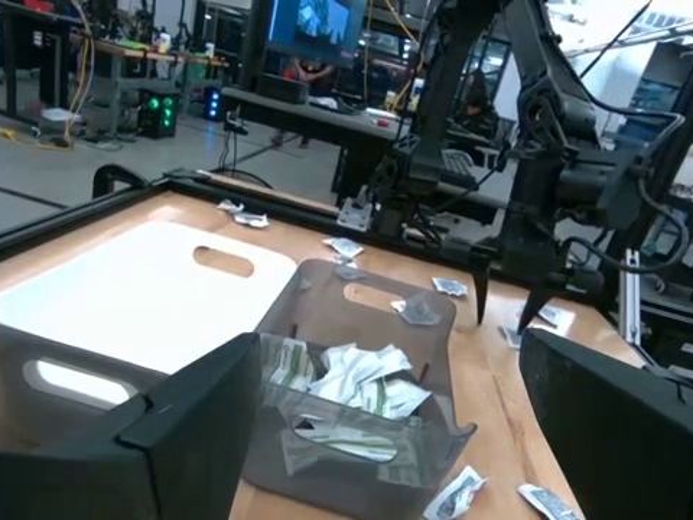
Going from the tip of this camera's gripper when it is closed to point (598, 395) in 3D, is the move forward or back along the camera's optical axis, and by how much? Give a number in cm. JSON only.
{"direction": "back", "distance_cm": 3.2}

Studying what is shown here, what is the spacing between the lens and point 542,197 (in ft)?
1.615

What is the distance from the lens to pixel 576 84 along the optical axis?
511mm

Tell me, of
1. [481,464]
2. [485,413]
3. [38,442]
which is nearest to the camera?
[38,442]

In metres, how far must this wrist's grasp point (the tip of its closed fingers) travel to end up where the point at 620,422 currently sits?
0.050

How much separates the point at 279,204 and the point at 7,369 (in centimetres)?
59.8

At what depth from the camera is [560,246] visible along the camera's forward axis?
0.506 meters

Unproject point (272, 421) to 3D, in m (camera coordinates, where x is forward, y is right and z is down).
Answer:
(0.266, -0.043, 0.092)

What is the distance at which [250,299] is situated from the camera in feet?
1.231

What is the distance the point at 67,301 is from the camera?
0.301 meters

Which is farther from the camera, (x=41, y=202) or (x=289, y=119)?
(x=41, y=202)

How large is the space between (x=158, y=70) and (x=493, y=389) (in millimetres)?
4708

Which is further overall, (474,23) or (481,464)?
(474,23)

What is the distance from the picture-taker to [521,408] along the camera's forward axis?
1.441 ft

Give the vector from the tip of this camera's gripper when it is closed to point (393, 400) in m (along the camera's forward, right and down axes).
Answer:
(0.245, 0.026, 0.087)

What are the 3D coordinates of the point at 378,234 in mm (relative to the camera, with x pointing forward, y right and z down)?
(771, 53, -42)

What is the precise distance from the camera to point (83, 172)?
3.185 m

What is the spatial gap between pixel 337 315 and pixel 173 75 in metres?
4.482

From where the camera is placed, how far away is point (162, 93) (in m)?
4.189

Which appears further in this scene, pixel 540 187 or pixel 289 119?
pixel 289 119

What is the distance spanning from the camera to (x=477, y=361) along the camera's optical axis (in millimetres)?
507

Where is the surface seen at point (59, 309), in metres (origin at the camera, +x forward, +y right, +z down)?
(0.288, -0.178, 0.031)

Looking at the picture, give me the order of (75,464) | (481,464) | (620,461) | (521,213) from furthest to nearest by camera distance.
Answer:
1. (521,213)
2. (481,464)
3. (620,461)
4. (75,464)

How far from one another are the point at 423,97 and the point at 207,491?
0.655 meters

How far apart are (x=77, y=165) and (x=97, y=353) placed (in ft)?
11.847

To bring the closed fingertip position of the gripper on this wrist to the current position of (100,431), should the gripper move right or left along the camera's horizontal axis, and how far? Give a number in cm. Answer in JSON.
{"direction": "left", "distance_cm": 4.3}

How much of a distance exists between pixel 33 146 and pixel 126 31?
4.104ft
